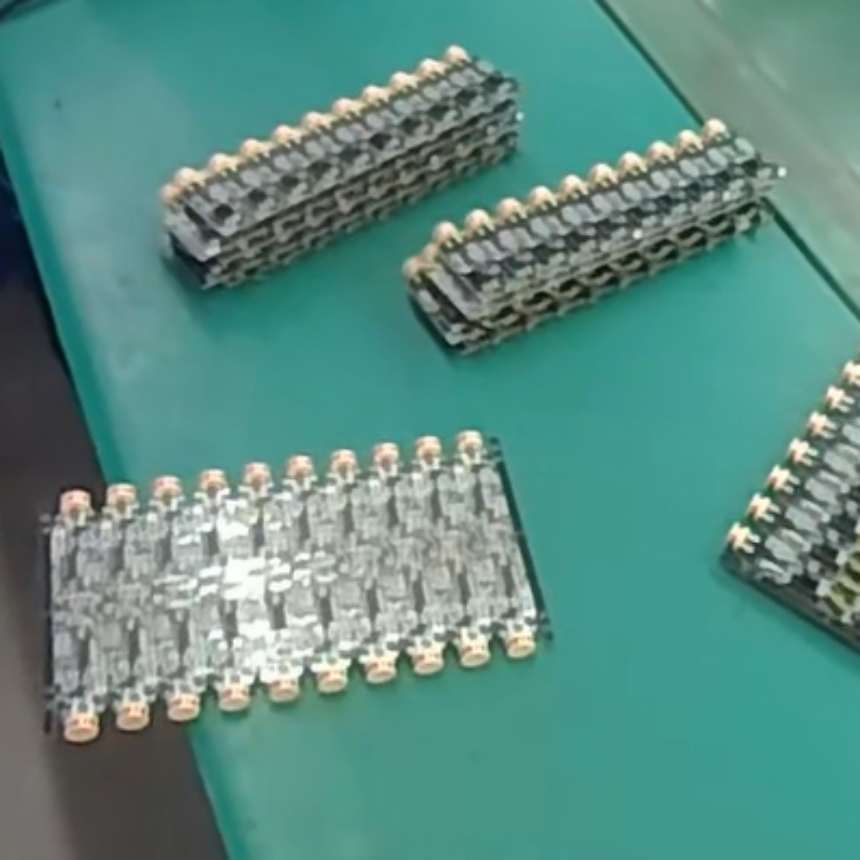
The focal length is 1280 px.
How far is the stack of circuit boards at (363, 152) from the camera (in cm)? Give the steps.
Edge pixels: (168, 243), (519, 84)
Real size: about 16.8 cm
Size in the image = sqrt((519 - 168)^2 + (243 - 84)^2) = 385 px
Distance from the camera = focal length * real size / size in the image = 1280 * 16.8 / 385 = 55.9 cm
